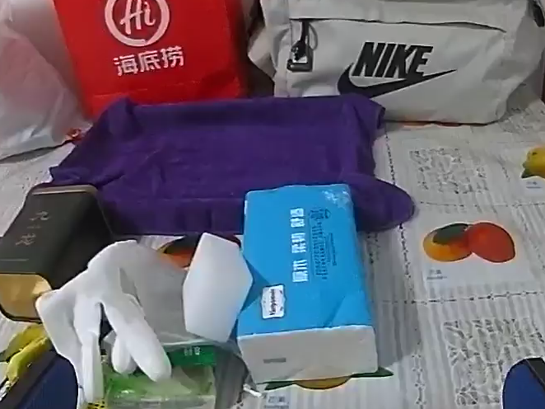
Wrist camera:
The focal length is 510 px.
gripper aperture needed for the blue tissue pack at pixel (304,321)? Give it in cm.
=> 7.6 cm
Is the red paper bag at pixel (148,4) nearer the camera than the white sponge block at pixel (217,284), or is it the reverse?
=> the white sponge block
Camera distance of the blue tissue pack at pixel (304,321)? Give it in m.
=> 0.314 m
